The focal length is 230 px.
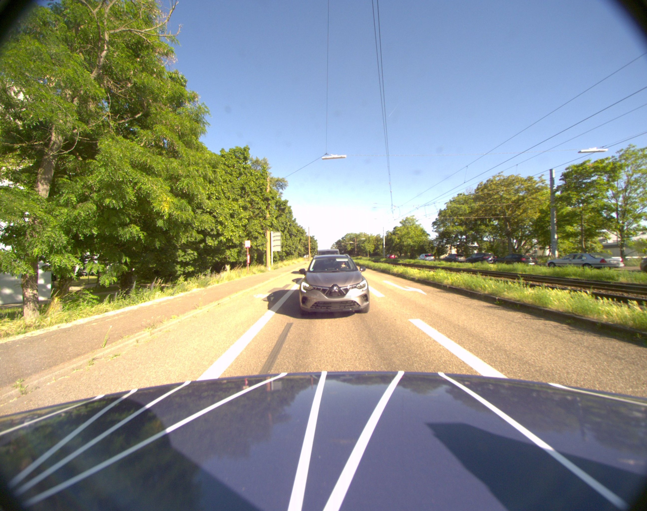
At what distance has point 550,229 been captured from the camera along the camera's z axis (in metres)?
29.0

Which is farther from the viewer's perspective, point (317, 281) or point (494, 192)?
point (494, 192)

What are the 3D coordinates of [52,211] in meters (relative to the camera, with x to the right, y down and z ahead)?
(-7.46, -1.28, 6.23)

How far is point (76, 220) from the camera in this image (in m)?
5.76

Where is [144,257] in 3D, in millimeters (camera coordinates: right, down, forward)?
(-7837, -28, 9868)

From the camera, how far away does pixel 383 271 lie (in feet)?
62.9

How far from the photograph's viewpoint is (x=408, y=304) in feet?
24.4

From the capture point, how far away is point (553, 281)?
11.9m

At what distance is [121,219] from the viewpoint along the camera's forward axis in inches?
262

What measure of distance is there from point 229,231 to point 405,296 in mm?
10016

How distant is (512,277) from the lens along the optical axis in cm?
1453

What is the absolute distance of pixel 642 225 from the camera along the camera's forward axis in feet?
78.2

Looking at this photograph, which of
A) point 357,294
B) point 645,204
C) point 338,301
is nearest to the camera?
point 338,301

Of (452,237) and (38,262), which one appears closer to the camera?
(38,262)

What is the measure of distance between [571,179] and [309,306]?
34.7 meters

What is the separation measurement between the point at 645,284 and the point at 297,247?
42511 millimetres

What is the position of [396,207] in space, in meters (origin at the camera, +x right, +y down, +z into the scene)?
(8.44, -6.03, 26.94)

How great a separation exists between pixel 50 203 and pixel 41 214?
1.51 feet

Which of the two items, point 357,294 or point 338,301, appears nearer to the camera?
point 338,301

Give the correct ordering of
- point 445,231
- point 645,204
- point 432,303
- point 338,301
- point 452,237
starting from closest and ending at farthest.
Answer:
point 338,301, point 432,303, point 645,204, point 445,231, point 452,237

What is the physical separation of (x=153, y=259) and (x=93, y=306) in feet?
8.66

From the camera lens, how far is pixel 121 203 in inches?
222

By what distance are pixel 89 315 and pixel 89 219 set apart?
2617 millimetres
